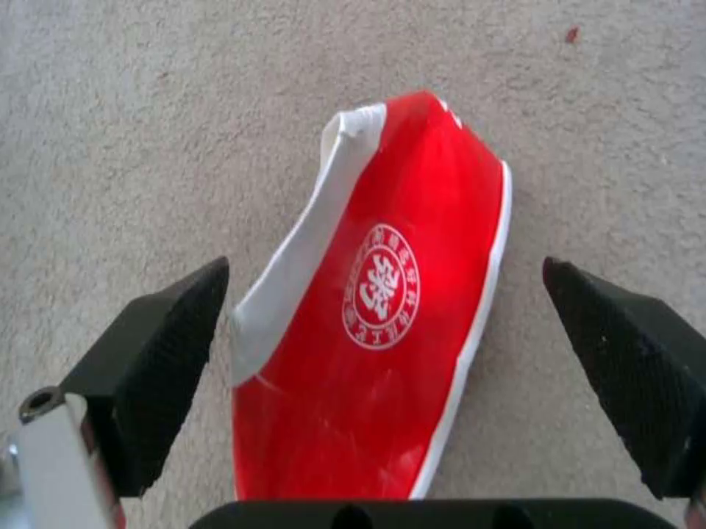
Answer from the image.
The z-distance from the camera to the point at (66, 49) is 234 mm.
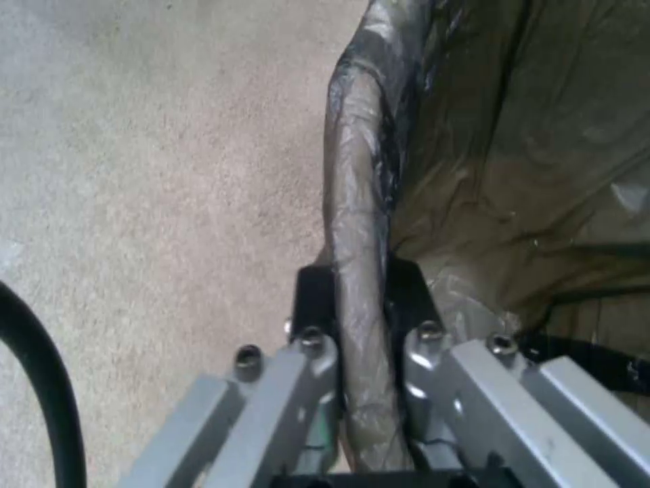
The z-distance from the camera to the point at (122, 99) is 441 mm.
